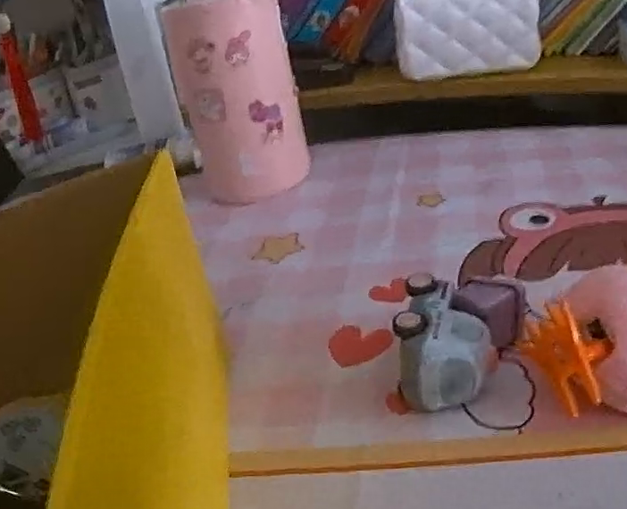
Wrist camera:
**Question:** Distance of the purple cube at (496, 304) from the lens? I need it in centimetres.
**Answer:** 29.7 cm.

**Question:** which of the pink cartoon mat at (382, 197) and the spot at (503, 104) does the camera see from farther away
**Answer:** The spot at (503, 104).

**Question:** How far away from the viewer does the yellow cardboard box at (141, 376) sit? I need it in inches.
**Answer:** 8.3 in.

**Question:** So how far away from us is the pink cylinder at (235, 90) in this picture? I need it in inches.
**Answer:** 18.9 in.

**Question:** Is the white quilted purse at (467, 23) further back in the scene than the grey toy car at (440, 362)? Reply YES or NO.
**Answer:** YES.

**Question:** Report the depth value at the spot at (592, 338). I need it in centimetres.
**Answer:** 25.7 cm.

